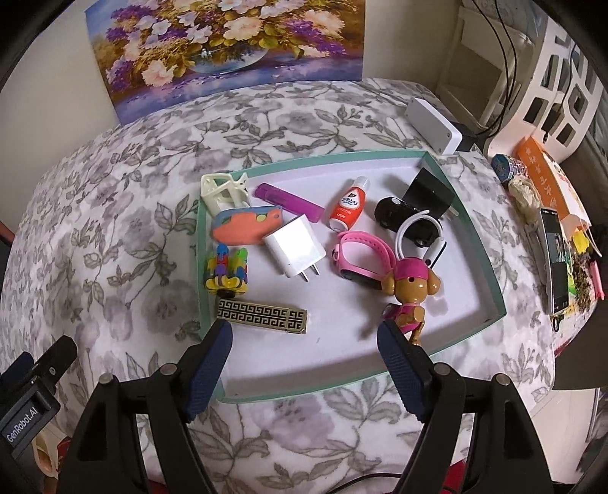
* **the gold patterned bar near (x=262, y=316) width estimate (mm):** 20
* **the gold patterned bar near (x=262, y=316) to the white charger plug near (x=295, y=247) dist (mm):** 65
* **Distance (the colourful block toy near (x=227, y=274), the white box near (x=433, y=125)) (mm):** 363
